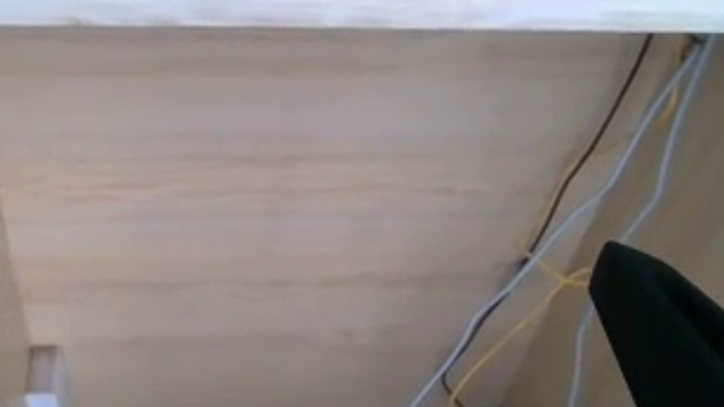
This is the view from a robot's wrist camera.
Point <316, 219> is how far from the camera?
That's 929 mm.
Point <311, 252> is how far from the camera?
That's 962 mm.
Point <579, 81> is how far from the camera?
That's 886 mm.
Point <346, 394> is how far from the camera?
That's 1164 mm.
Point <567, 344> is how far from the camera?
That's 1077 mm.
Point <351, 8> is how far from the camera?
That's 262 mm.
